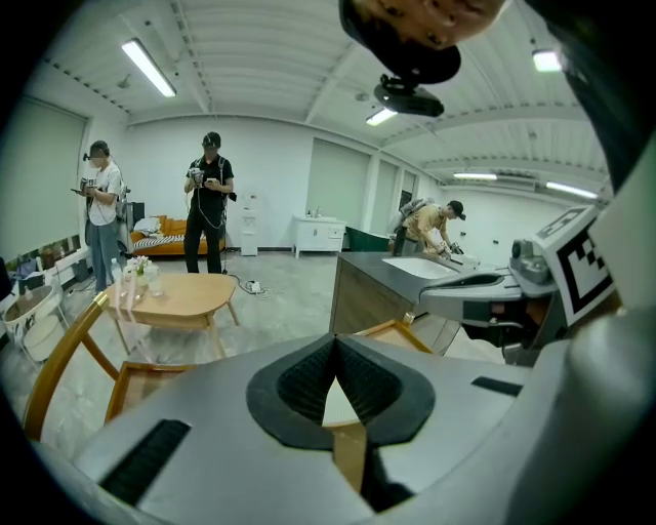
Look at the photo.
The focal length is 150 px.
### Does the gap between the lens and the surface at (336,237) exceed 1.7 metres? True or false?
True.

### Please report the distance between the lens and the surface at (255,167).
2.44 metres.

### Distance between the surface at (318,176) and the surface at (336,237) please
1.36 metres.

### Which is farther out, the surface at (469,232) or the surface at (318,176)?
The surface at (469,232).

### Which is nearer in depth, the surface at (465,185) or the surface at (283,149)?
The surface at (283,149).

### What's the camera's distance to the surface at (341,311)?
0.78 metres.

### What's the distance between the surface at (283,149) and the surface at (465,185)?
5.15 metres.

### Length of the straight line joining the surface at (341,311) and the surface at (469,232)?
5.35 metres.

